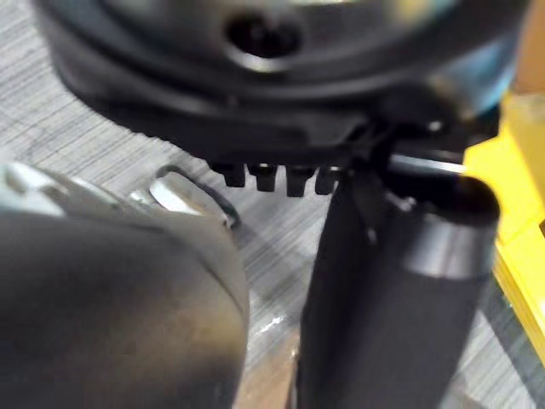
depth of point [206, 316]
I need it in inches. Estimated at 3.9 inches.
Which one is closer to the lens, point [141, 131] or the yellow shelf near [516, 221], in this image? Point [141, 131] is the nearer one.
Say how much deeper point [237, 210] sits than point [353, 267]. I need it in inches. The gap is 22.4 inches.
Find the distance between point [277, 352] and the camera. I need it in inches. About 23.7 inches.
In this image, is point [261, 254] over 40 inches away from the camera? No.
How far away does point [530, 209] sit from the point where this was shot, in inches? It's about 21.4 inches away.
